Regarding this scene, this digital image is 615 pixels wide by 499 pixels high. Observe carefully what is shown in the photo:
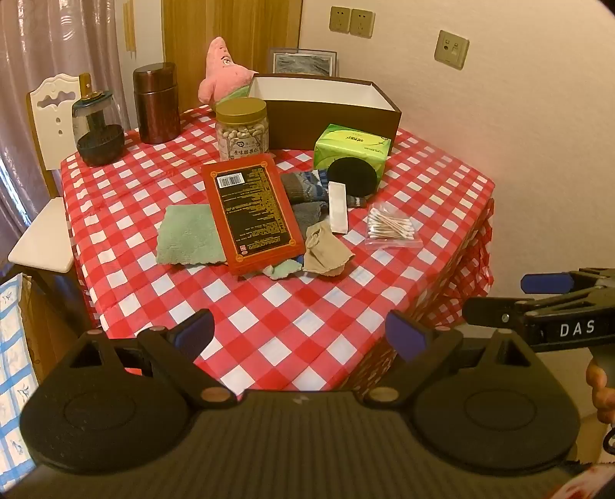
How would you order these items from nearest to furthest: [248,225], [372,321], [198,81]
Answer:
[372,321]
[248,225]
[198,81]

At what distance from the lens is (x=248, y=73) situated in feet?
2.24

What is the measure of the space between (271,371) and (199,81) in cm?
81.8

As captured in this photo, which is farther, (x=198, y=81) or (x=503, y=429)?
(x=198, y=81)

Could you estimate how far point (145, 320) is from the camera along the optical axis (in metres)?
0.31

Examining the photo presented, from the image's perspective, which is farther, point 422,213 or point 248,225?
point 422,213

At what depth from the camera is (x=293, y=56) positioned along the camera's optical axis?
0.76 meters

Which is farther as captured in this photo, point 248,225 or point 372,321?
point 248,225

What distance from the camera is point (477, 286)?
2.542 feet

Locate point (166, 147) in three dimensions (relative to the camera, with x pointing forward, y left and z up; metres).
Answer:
(0.604, 0.320, 0.228)

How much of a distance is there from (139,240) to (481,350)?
45.3 cm

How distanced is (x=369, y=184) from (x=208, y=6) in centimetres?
69.3

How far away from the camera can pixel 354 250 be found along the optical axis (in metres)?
0.43

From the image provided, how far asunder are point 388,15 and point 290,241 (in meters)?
0.73

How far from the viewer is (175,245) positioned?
357 mm

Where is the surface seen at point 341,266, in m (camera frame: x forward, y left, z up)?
(0.357, -0.051, -0.029)

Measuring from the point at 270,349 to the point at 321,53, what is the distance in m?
0.87

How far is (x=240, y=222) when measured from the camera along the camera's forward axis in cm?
37.1

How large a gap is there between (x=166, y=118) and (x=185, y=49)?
25.0 centimetres

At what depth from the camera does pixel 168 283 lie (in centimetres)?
35.5

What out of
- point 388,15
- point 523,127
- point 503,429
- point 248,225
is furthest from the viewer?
point 388,15

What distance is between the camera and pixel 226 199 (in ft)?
1.23

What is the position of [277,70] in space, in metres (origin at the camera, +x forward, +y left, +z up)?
(0.782, 0.073, 0.542)
